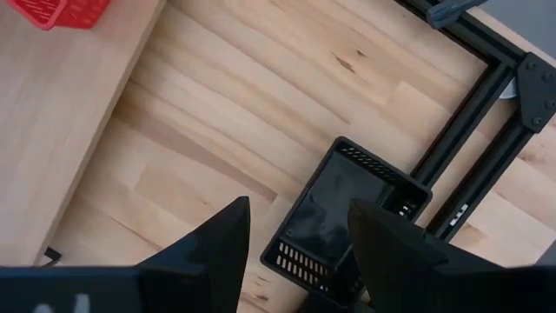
With respect to the gripper tips, the lateral displacement of the black basket @ column 307, row 253 is 2.9 cm right.
Aligning the TCP with the red basket @ column 66, row 13 requires a shift to the left.
Moving straight along its axis, the tool tip reaches the level of the black basket @ column 307, row 253 after 18.5 cm.
